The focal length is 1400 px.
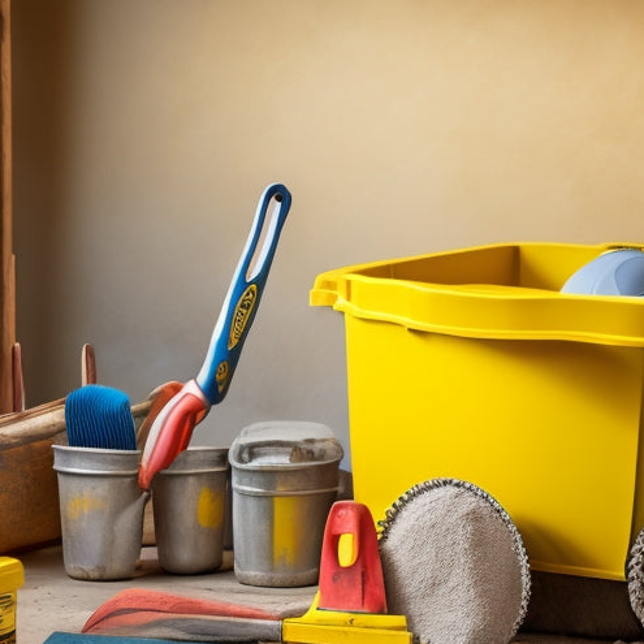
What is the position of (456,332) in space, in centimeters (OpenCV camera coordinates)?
(23, 2, 242)

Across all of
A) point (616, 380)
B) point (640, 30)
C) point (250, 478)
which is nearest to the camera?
point (616, 380)

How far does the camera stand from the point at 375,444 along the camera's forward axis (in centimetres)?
270

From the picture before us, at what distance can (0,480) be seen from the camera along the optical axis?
119 inches

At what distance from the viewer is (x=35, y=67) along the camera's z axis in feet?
12.7

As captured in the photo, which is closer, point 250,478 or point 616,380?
point 616,380

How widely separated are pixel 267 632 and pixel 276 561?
57 centimetres

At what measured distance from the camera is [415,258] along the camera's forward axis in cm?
305

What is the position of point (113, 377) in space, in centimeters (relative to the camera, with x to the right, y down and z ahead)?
(-58, 16, 392)

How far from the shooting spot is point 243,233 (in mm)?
3849

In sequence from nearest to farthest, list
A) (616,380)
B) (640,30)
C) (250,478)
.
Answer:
(616,380)
(250,478)
(640,30)

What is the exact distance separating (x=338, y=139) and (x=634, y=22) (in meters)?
0.83

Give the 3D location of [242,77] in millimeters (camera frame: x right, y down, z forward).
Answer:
(-216, -665, 3829)

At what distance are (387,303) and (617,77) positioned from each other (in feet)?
4.55

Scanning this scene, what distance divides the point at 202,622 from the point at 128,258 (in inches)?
66.6

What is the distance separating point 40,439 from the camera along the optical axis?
10.1 feet

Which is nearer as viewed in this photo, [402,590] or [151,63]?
[402,590]

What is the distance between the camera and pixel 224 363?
2960 mm

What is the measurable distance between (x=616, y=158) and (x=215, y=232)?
110 cm

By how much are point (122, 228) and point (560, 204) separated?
47.1 inches

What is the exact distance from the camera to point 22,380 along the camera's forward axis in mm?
3744

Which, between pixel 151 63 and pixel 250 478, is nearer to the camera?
pixel 250 478

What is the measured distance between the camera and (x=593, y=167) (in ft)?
12.1
